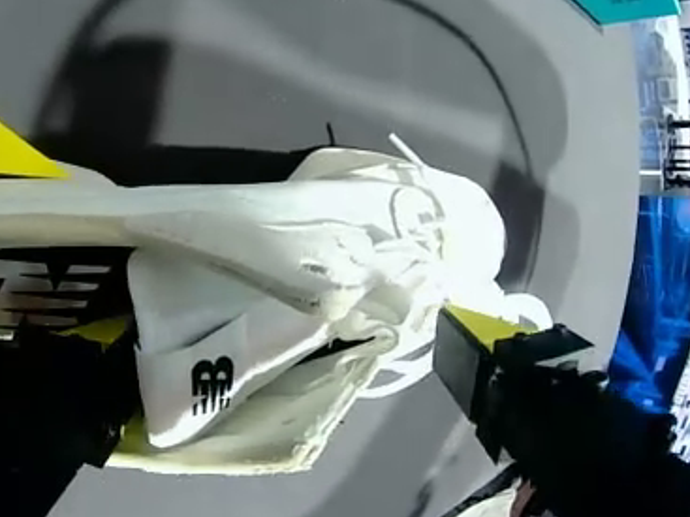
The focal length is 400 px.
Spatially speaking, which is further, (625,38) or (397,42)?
(625,38)

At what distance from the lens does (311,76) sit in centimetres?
18.7

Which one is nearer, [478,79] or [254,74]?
[254,74]

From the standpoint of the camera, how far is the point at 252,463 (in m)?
0.081

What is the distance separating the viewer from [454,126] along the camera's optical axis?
0.842ft

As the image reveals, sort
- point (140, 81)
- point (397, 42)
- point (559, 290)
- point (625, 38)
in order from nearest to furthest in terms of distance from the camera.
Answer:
point (140, 81), point (397, 42), point (559, 290), point (625, 38)

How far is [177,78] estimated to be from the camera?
149mm

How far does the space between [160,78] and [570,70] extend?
427 mm

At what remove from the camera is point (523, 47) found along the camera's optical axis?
29.9 cm

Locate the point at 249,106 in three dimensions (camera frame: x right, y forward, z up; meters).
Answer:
(-0.044, 0.172, 0.070)

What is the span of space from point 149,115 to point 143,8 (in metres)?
0.050

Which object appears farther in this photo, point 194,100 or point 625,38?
point 625,38

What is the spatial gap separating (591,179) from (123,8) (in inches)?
20.34

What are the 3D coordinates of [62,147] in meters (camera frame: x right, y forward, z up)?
(-0.115, 0.128, 0.040)

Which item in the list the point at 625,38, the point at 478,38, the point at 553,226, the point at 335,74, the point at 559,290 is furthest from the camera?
the point at 625,38

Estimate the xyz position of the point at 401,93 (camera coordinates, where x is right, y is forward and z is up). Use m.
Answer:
(0.036, 0.224, 0.098)

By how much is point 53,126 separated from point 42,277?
0.069 m

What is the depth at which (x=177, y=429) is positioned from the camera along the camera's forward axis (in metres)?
0.082

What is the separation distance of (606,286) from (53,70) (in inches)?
28.42

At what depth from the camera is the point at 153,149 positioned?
0.151 metres

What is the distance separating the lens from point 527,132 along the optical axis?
0.318 m

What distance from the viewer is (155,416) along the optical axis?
79 millimetres

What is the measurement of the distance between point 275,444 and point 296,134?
0.148 meters
